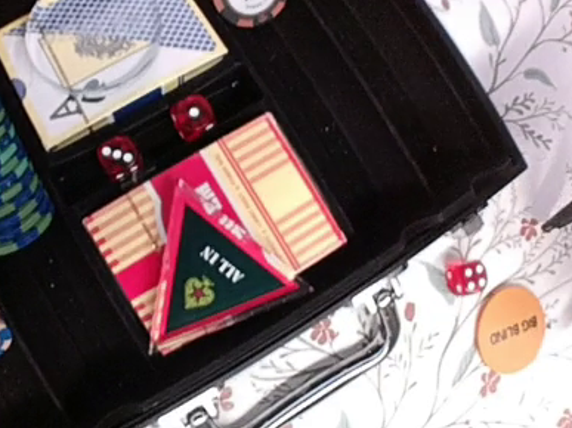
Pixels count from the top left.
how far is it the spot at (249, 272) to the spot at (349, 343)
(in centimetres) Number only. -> 7.1
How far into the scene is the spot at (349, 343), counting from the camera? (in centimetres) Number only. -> 23.7
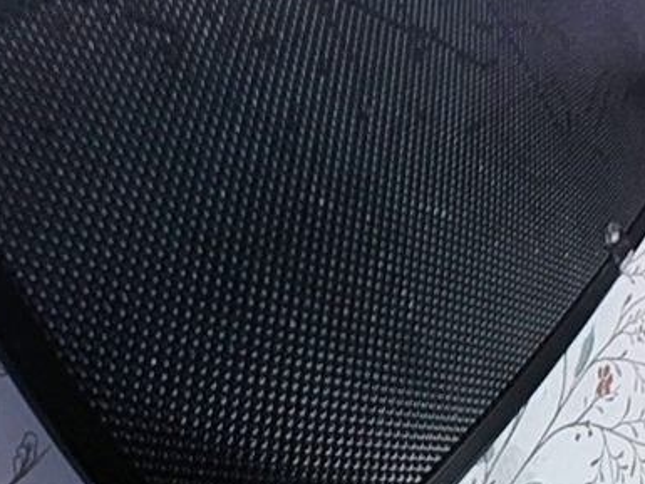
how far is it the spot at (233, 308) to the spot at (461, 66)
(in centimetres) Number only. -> 8.5
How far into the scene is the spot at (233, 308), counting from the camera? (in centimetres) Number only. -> 9.4
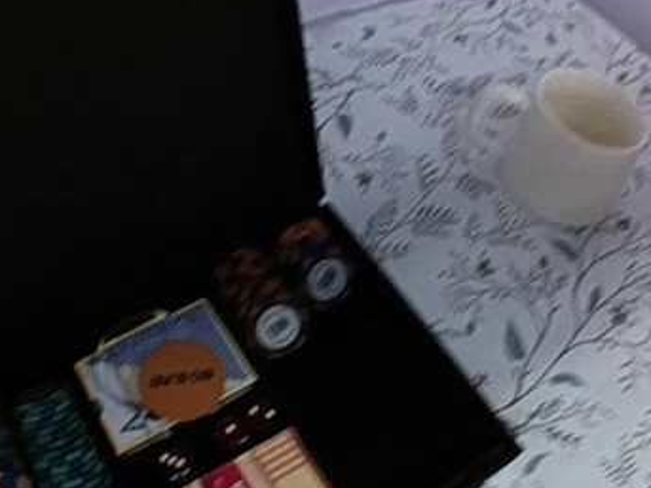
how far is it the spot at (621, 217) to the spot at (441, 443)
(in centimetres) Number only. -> 26.3
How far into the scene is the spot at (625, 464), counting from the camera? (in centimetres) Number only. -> 36.8
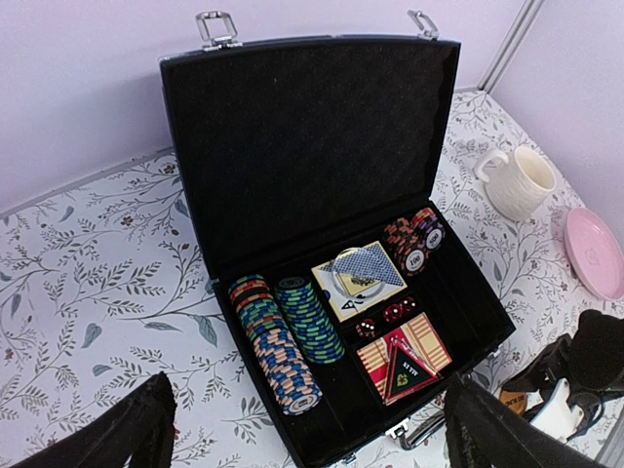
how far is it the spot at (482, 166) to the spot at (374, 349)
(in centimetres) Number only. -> 34.3
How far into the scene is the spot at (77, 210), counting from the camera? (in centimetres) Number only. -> 35.9
